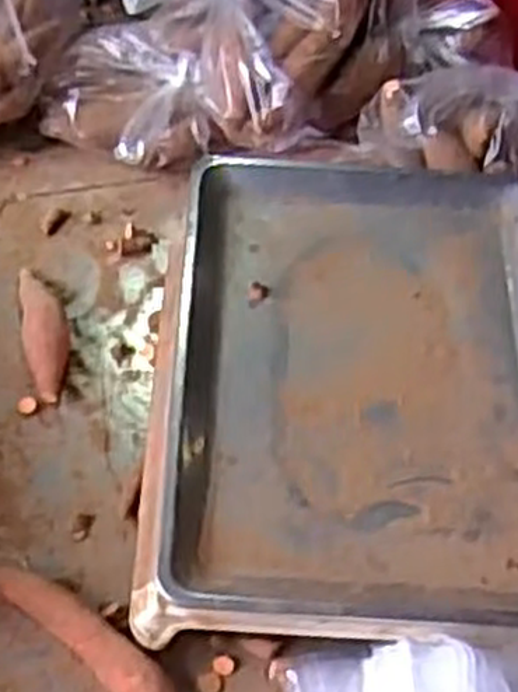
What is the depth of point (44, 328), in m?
0.74
